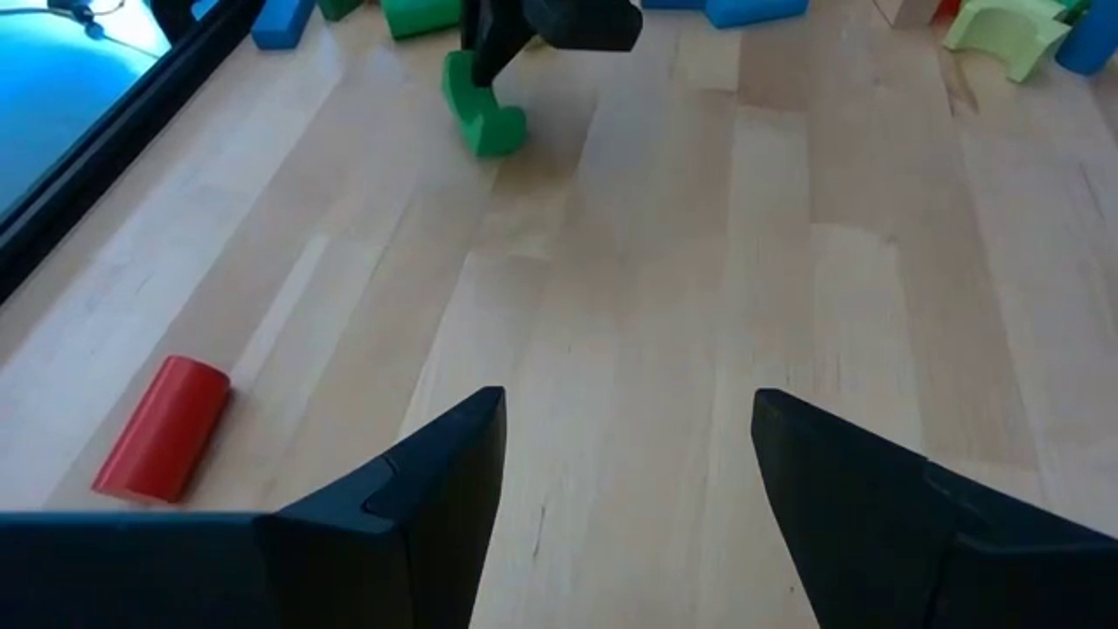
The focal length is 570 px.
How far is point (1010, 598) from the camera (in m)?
0.05
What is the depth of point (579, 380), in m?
0.27
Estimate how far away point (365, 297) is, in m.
0.30
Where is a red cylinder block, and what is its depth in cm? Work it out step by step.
Pixel: (163, 428)
Edge pixels: (134, 498), (201, 361)
Size in the image = sqrt((201 - 134)**2 + (498 - 361)**2) = 153 px
Actual size ~ 6.0 cm
Distance from the camera = focal length * actual size / size in the image = 570 * 6.0 / 153 = 22.4 cm
